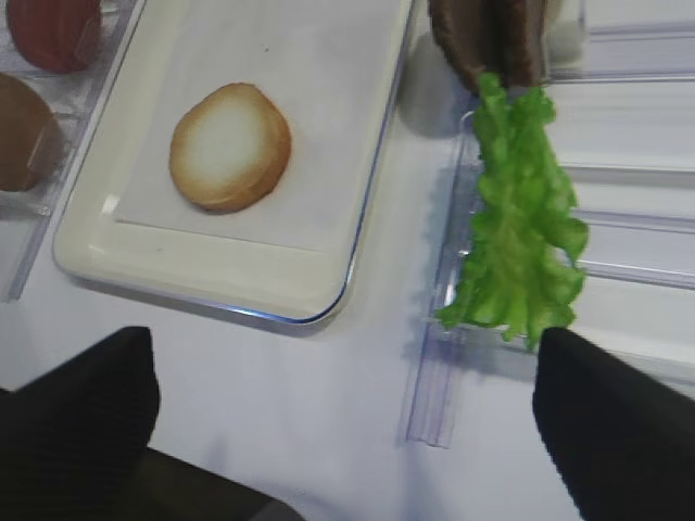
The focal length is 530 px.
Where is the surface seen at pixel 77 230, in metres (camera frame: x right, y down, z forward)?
(-0.213, -0.011, 0.417)

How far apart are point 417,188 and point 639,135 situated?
12.2cm

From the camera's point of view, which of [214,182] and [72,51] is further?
[72,51]

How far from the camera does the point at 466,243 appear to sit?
30.0 cm

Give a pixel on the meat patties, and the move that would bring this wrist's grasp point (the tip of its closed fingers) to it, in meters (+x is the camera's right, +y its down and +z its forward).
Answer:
(20, 136), offset (-0.269, -0.113, 0.314)

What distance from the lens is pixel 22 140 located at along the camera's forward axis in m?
0.438

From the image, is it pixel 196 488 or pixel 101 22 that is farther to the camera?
pixel 101 22

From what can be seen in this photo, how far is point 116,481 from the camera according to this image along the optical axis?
0.104 m

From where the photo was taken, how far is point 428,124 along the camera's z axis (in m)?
0.338

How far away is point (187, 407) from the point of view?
0.341m

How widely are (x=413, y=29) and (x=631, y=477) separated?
0.336m

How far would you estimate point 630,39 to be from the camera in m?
0.303

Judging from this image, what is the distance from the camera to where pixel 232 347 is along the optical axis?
342 millimetres

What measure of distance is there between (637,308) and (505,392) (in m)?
0.075

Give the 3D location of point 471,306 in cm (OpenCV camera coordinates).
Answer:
(5.4, 2.8, 23.7)

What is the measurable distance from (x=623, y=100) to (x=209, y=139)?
0.266 m

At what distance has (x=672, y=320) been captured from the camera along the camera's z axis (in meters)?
0.249
